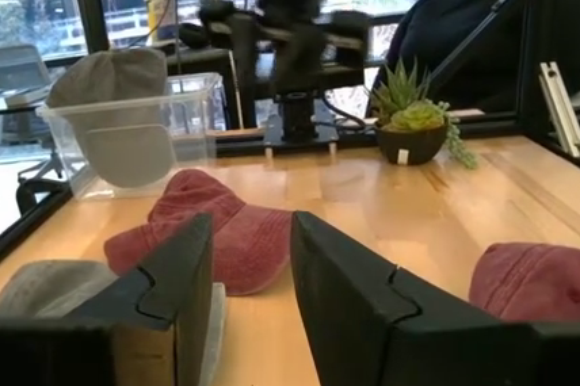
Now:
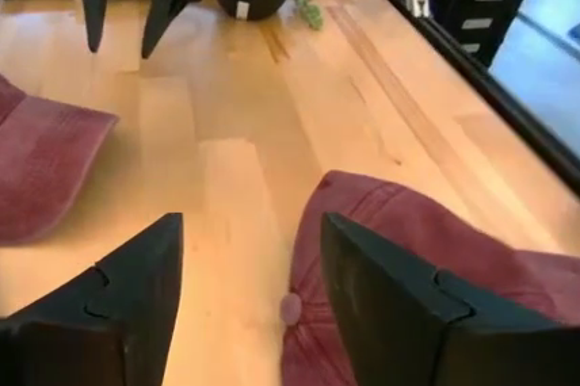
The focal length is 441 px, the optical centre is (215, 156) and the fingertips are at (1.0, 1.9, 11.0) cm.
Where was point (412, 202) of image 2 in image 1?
[570, 253]
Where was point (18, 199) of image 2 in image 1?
[247, 260]
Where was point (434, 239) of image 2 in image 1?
out of view
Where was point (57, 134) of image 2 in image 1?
[273, 220]
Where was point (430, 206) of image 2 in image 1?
out of view
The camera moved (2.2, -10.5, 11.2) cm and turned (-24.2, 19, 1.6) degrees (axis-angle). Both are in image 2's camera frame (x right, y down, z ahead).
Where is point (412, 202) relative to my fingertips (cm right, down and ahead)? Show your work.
Same point in image 1: (570, 253)
Lens distortion: small
Corrected for the turn = (570, 253) rotated by (24.2, -19, -1.6) degrees = (373, 55)
Shift in y = 55 - 202 = -147 px
Pixels from centre = 55 - 156 = -101 px
Depth = (focal length · move down - pixels from centre · move ahead) / shift = (441 · (-10.5) - (-101) · 11.2) / (-147) = (-4630.5 - (-1131.2)) / (-147) = -3499.3 / (-147) = 23.8 cm
Right of the camera = (x - centre x) · depth / focal length = (412 - 215) · 23.8 / 441 = 10.6 cm
Down from the camera = (y - centre y) · depth / focal length = (202 - 156) · 23.8 / 441 = 2.5 cm
Offset = (right, down, depth) - fingertips = (10.6, 2.5, 23.8) - (1.0, 1.9, 11.0) = (9.6, 0.6, 12.8) cm
Between the fingers? no
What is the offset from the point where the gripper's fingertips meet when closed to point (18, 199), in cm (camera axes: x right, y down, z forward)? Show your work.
Same point in image 1: (247, 260)
Lens distortion: small
Corrected for the turn = (247, 260) rotated by (24.2, -19, -1.6) degrees = (96, 71)
Shift in y = 71 - 199 = -128 px
Pixels from centre = 71 - 156 = -85 px
Depth = (focal length · move down - pixels from centre · move ahead) / shift = (441 · (-10.5) - (-85) · 11.2) / (-128) = (-4630.5 - (-952)) / (-128) = -3678.5 / (-128) = 28.7 cm
Right of the camera ≈ -13.0 cm
Down from the camera ≈ 2.9 cm
Offset = (right, down, depth) - fingertips = (-13.0, 2.9, 28.7) - (1.0, 1.9, 11.0) = (-14.0, 1.0, 17.7) cm
Between the fingers? no
